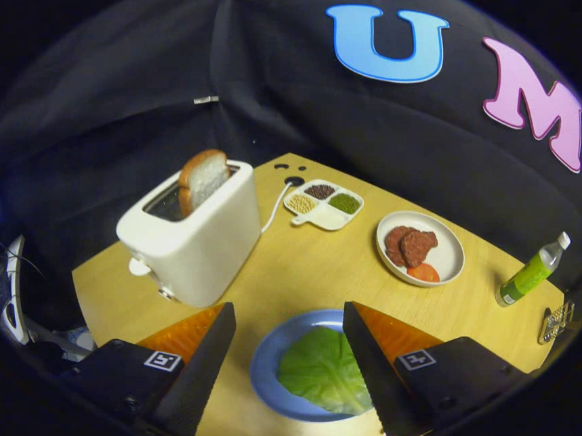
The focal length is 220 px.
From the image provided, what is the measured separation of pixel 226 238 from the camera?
11.26 inches

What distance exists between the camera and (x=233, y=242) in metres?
0.308

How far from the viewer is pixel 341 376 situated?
0.639ft

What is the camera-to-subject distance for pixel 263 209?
0.491m

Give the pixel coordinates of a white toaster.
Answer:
(196, 240)

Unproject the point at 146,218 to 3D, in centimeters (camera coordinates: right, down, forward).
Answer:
(-16.9, 0.0, 22.1)

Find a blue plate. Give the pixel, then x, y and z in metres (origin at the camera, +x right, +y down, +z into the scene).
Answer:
(269, 355), at (-0.028, 0.196, 0.227)

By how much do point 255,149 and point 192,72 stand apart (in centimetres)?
49.4

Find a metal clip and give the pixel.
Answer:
[556, 321]

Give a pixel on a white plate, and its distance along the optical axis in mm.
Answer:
(449,256), 367 mm

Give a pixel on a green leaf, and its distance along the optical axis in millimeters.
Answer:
(323, 371), 203 millimeters

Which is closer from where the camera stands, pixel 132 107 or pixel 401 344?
pixel 401 344

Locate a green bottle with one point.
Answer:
(532, 271)

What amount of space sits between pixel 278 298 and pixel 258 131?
30.07 inches

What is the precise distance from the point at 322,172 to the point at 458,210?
416mm

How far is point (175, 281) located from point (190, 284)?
0.070 feet

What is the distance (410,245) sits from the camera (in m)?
0.366

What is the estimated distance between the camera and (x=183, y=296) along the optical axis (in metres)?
0.253

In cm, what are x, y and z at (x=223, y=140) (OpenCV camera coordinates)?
(-30.0, -39.3, 89.6)

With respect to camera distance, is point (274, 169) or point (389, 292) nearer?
point (389, 292)

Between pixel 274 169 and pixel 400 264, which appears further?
pixel 274 169

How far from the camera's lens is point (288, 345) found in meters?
0.241

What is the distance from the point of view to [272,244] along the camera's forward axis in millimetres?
408
